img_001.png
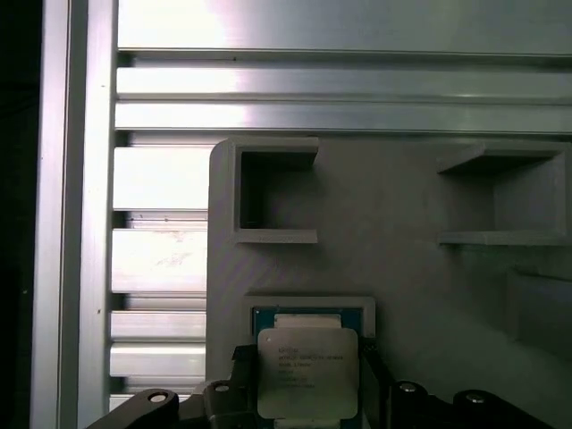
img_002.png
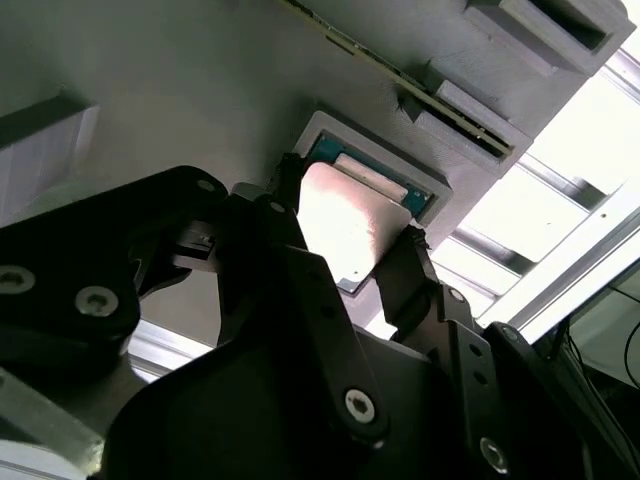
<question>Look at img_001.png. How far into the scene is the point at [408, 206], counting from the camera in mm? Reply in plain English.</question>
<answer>Roughly 167 millimetres.</answer>
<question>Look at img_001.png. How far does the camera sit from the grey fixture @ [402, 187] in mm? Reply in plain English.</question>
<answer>Close to 167 millimetres.</answer>
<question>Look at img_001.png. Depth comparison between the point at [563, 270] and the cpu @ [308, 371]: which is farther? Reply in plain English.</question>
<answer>The point at [563, 270] is farther.</answer>
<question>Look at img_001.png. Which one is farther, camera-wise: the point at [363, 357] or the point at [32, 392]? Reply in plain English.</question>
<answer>It's the point at [32, 392].</answer>
